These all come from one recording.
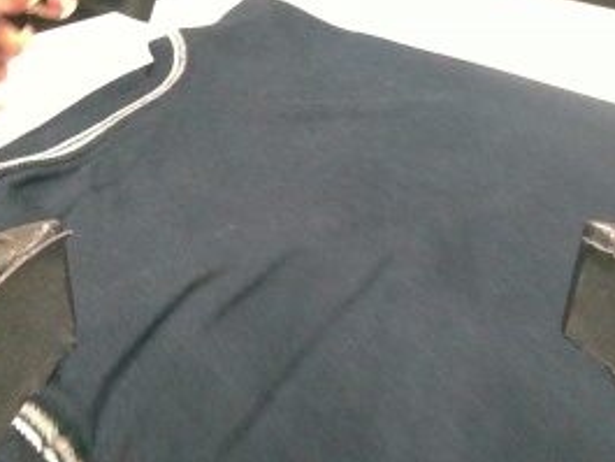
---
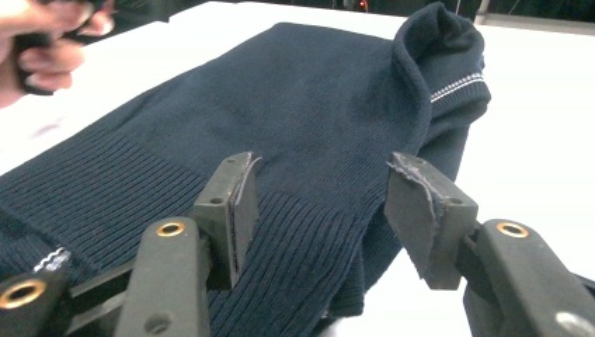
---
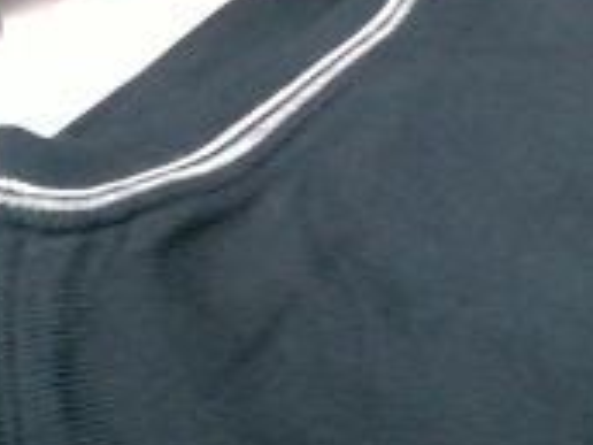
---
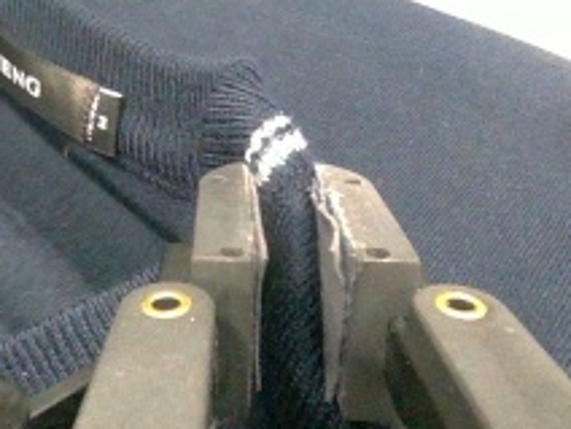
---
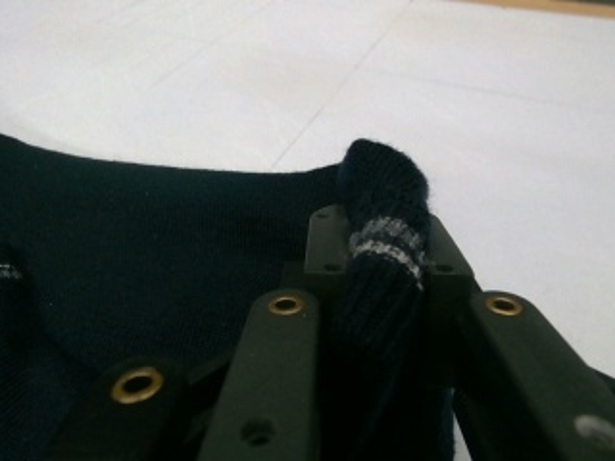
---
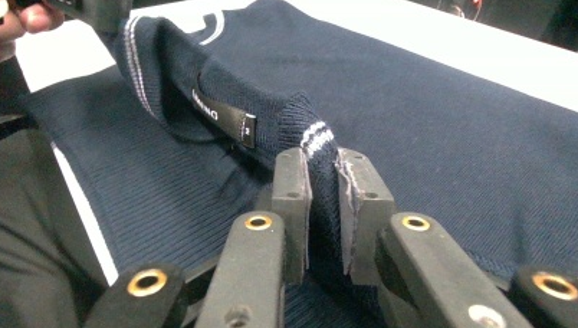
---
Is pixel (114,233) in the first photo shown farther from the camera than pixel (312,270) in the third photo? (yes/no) Yes
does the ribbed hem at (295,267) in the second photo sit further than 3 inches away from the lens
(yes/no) Yes
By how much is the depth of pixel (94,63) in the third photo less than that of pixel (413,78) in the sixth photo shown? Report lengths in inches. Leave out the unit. 2.7
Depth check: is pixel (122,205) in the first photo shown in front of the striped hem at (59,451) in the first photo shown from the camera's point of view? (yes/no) No
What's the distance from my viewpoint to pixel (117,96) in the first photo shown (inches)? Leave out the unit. 12.4
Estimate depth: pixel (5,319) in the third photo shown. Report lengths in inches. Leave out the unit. 5.4
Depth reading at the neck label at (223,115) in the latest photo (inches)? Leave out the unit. 6.4
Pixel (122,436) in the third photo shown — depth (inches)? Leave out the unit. 5.1
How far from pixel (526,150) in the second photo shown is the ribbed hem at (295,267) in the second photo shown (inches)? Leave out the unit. 7.6
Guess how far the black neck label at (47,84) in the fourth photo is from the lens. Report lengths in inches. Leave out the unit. 6.4
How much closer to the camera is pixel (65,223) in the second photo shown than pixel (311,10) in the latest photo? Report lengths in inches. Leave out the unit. 11.8
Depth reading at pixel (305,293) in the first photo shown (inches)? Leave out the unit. 7.6
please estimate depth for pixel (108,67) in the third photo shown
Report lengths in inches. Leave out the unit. 9.0
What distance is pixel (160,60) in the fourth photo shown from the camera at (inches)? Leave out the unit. 5.8
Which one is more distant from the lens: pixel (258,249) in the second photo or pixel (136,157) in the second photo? pixel (136,157) in the second photo
